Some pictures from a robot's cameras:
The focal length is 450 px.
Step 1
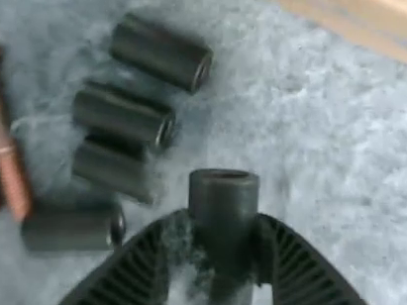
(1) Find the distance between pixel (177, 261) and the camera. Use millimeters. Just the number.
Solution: 115
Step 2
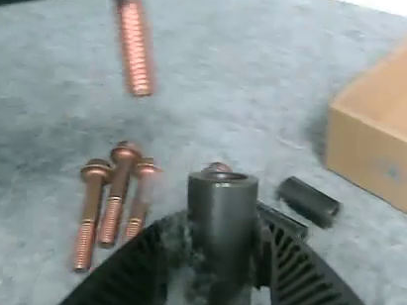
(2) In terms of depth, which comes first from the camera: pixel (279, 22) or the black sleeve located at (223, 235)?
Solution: black sleeve located at (223, 235)
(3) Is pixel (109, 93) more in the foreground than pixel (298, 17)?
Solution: Yep
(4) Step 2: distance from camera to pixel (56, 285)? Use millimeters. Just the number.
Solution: 243
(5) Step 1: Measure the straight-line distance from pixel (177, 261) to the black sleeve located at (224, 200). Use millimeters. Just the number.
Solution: 19
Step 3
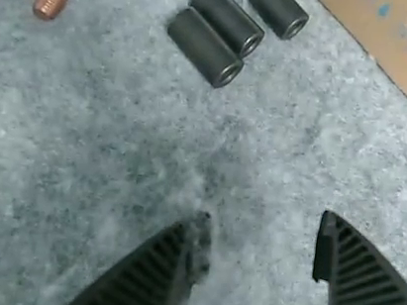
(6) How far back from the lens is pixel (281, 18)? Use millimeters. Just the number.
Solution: 210
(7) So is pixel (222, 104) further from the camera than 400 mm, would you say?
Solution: Nope
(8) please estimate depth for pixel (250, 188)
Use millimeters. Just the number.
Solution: 185
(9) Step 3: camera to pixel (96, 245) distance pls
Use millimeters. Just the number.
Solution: 165
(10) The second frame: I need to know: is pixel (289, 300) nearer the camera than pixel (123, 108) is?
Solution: Yep
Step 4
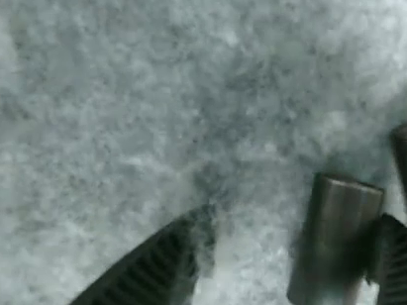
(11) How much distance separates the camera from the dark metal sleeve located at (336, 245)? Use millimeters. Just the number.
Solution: 113
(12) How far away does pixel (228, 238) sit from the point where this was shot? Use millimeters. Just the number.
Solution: 123
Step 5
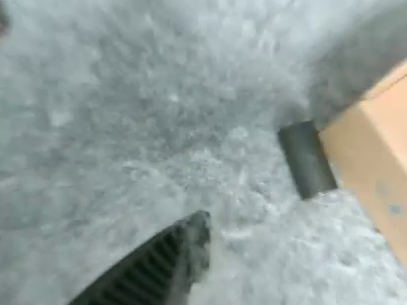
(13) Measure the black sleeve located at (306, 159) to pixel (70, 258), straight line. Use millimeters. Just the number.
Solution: 109
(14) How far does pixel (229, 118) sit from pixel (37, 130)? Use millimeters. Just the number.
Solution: 85
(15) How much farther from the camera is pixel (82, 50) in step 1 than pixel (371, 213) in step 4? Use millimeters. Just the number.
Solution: 66
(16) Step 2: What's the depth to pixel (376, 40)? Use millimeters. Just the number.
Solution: 407
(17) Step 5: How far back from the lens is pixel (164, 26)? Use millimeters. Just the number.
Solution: 217
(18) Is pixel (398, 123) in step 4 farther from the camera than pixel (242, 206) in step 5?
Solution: Nope
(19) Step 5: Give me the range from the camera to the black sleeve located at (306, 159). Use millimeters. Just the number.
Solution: 199
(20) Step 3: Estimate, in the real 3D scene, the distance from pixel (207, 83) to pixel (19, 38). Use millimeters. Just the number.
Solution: 79
